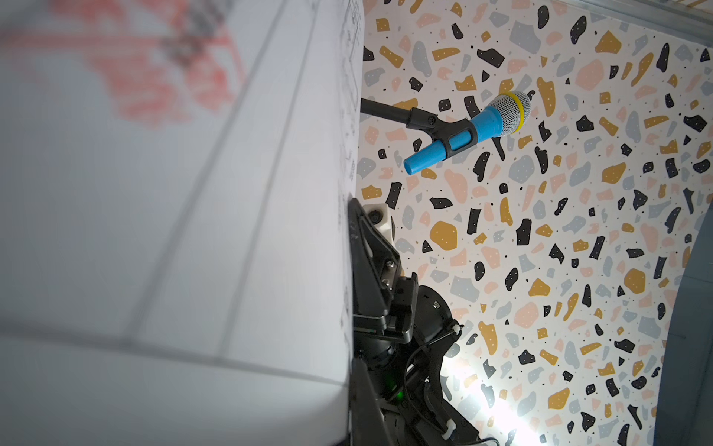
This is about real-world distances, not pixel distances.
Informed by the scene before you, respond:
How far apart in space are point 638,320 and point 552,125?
49.3 centimetres

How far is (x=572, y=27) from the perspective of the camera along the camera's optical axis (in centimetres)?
51.2

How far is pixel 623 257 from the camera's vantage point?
22.73 inches

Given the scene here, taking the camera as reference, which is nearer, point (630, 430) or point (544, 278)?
point (544, 278)

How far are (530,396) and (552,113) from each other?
598 millimetres

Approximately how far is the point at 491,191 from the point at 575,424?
1.887ft

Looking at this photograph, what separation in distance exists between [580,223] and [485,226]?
229 millimetres

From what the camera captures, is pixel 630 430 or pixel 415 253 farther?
pixel 630 430

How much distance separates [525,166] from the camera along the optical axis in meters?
0.539

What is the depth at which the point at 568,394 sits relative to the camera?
59.2 centimetres

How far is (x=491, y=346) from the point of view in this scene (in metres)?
0.560

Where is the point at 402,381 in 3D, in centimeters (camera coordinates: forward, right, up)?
(21.9, 4.5, -12.2)

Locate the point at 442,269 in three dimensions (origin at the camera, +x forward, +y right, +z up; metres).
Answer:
(0.531, 0.195, -0.072)

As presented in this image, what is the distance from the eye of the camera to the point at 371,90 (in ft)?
1.563

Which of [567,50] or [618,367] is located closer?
[567,50]

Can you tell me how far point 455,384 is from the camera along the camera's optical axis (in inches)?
21.75

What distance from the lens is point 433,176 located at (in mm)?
512
